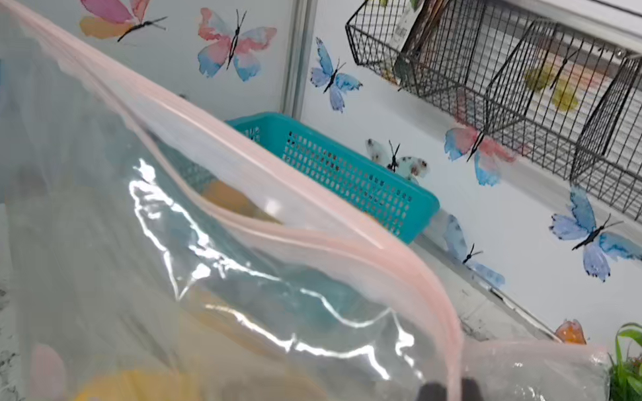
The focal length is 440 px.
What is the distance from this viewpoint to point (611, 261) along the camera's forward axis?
1.771 feet

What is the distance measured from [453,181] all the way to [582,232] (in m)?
0.22

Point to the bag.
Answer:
(210, 242)

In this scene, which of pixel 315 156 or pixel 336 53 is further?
pixel 336 53

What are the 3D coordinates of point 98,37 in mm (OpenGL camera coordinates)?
(-303, 222, -720)

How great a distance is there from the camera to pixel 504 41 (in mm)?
548

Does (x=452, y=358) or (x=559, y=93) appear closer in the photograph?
(x=452, y=358)

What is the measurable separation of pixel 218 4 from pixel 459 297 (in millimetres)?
592

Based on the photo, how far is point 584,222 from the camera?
1.827 feet

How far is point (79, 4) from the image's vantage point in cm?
68.3

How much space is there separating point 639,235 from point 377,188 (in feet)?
1.26

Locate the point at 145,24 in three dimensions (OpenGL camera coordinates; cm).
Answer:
(-25.2, 25.3, -74.1)

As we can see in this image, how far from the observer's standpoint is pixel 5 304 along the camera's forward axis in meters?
0.57

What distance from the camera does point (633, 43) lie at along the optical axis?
418 mm

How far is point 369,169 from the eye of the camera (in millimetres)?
706

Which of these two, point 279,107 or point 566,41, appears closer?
point 566,41

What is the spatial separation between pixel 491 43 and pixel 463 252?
1.088ft

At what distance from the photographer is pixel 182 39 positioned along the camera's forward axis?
0.78 m
